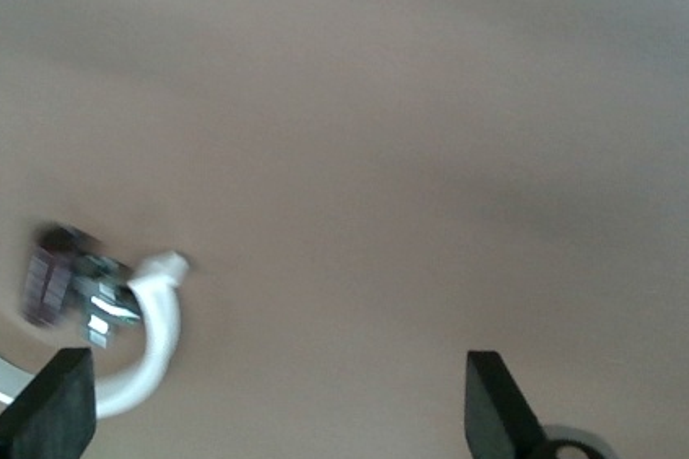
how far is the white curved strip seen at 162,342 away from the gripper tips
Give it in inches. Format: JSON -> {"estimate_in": 10.3}
